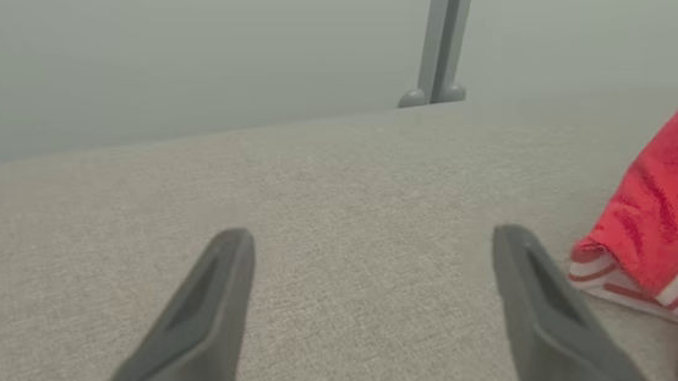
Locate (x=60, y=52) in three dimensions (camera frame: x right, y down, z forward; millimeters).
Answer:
(-277, -138, 620)

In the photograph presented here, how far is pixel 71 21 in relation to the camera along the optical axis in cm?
60.9

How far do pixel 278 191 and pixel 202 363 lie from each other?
0.852 ft

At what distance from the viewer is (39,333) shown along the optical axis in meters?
0.237

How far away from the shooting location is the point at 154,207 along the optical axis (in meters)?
0.316

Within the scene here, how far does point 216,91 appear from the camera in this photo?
0.712 meters

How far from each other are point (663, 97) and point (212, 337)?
579 mm

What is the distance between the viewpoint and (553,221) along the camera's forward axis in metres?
0.325

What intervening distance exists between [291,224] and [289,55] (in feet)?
1.510

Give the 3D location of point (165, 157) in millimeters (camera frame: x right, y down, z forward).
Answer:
(-102, -19, 365)

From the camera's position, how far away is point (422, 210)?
32.5 cm

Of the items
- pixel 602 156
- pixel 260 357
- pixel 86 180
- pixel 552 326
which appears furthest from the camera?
pixel 602 156

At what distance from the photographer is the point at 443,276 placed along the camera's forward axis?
10.90 inches

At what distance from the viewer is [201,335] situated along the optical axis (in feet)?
0.251

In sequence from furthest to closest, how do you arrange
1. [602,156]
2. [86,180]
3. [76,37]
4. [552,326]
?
[76,37] → [602,156] → [86,180] → [552,326]

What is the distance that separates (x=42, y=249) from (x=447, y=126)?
272 mm

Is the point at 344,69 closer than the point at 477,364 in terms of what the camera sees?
No

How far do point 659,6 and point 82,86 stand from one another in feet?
2.954

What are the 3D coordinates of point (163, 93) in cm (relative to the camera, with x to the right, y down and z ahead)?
(-19.5, -10.8, 68.7)

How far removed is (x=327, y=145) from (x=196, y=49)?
34.8 centimetres

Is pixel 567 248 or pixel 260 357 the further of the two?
pixel 567 248

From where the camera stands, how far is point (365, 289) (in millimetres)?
267

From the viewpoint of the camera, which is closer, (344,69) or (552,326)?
(552,326)
